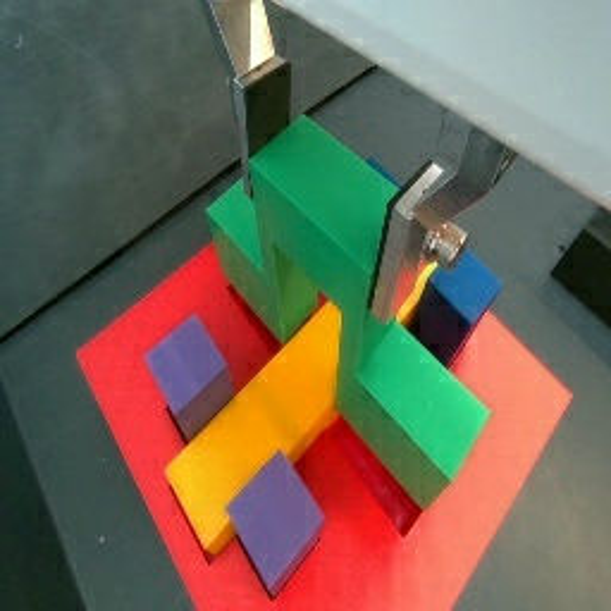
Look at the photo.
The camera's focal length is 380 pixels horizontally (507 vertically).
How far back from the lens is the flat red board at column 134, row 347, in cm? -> 24.5 centimetres
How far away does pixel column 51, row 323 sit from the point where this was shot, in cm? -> 31.4 centimetres
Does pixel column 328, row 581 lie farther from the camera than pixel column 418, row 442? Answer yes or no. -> yes
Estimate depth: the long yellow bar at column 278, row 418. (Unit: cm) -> 19.9 centimetres
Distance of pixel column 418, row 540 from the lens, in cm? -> 20.1 centimetres
